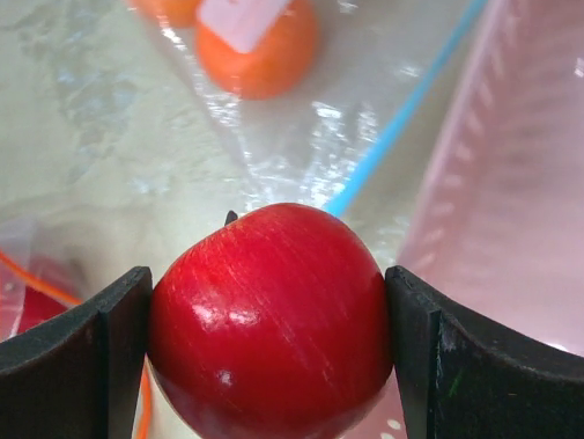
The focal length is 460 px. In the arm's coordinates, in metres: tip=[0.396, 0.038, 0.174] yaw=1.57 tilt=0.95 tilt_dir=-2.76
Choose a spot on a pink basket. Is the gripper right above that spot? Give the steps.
Pink basket: pixel (526, 206)
Spot straight below the gripper: (270, 275)
Gap right in the picture ~ 0.078 m
Gap up in the picture ~ 0.023 m
Picture right, in the arm's axes = (cos(yaw), sin(yaw)) = (cos(1.57), sin(1.57)) = (0.001, 1.000)
Picture up, in the arm's axes = (-sin(yaw), cos(yaw)) = (-1.000, 0.001)
Move = gap right * picture right + gap up * picture up = 0.078 * (0.001, 1.000) + 0.023 * (-1.000, 0.001) = (-0.023, 0.078) m
New position = tip + move = (0.396, 0.038) + (-0.023, 0.078) = (0.373, 0.116) m
Distance to move = sqrt((-0.023)**2 + 0.078**2) = 0.081 m
Lined up (within 0.02 m)? 0.081 >= 0.02, so no
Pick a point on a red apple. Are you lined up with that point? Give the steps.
Red apple: pixel (272, 357)
Spot straight below the gripper: (270, 275)
Gap right in the picture ~ 0.019 m
Gap up in the picture ~ -0.014 m
Picture right, in the arm's axes = (cos(yaw), sin(yaw)) = (cos(1.57), sin(1.57)) = (0.001, 1.000)
Picture up, in the arm's axes = (-sin(yaw), cos(yaw)) = (-1.000, 0.001)
Move = gap right * picture right + gap up * picture up = 0.019 * (0.001, 1.000) + (-0.014) * (-1.000, 0.001) = (0.014, 0.019) m
New position = tip + move = (0.396, 0.038) + (0.014, 0.019) = (0.410, 0.057) m
Distance to move = sqrt(0.014**2 + 0.019**2) = 0.024 m
Lined up (within 0.02 m)? 0.024 >= 0.02, so no
